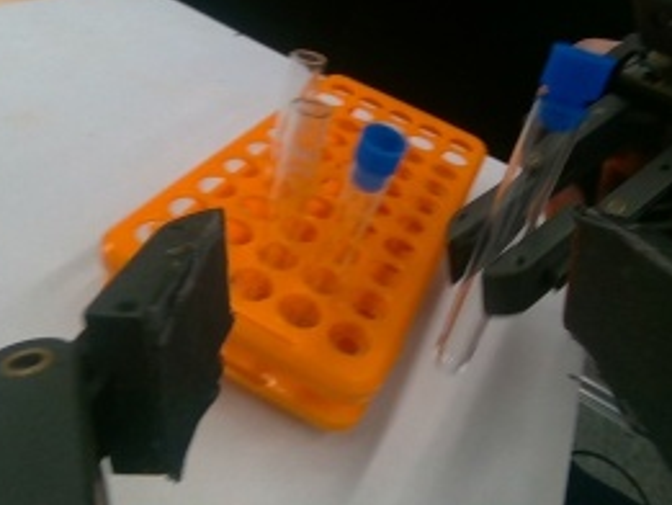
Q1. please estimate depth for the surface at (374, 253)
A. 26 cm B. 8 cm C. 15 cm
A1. A.

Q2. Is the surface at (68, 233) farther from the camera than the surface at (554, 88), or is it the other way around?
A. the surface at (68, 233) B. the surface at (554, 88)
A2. A.

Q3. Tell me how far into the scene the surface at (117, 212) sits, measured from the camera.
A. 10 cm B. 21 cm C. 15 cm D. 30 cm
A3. D.

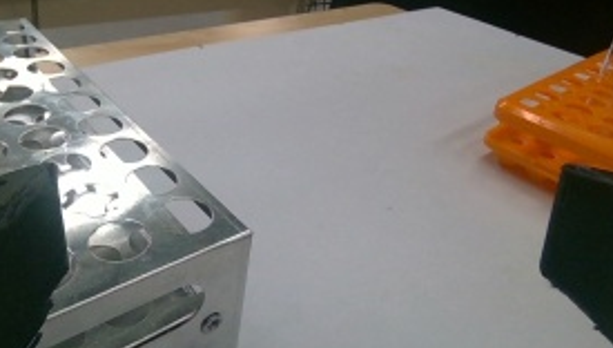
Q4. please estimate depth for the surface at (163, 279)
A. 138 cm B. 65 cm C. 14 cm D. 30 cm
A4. C.

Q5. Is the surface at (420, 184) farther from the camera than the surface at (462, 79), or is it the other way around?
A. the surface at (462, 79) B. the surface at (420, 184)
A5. A.

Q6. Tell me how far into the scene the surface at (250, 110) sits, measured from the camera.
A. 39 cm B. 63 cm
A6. A.

